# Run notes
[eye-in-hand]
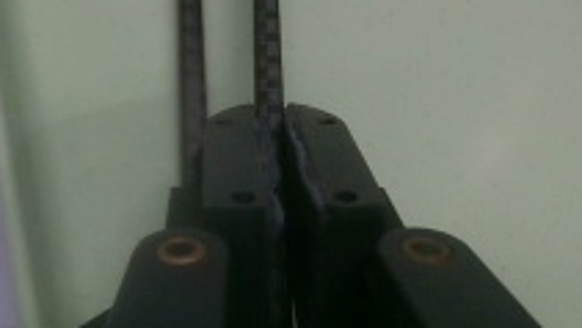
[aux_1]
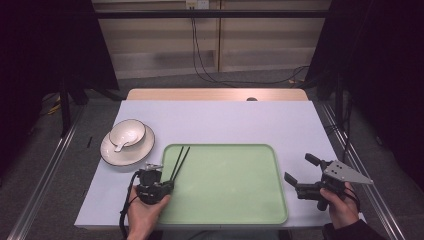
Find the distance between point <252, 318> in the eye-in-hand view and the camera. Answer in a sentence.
I'd estimate 7.7cm.
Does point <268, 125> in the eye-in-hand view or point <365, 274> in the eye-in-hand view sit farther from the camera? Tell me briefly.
Point <268, 125> in the eye-in-hand view, by depth.
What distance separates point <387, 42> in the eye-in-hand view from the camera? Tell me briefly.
About 13.7cm.
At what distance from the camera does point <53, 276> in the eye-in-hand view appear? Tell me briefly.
Roughly 9.9cm.
